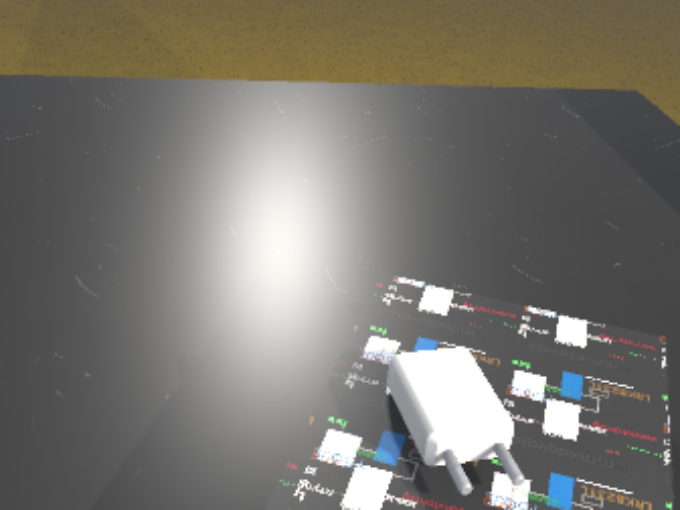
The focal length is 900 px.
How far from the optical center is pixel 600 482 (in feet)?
1.017

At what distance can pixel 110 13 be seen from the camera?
8.977 ft

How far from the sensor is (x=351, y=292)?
0.463m

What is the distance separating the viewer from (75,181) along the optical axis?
53.9 centimetres

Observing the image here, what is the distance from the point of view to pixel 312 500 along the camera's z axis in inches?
11.53

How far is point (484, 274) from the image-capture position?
1.604 feet

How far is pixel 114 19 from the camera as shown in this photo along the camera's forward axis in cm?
269.2
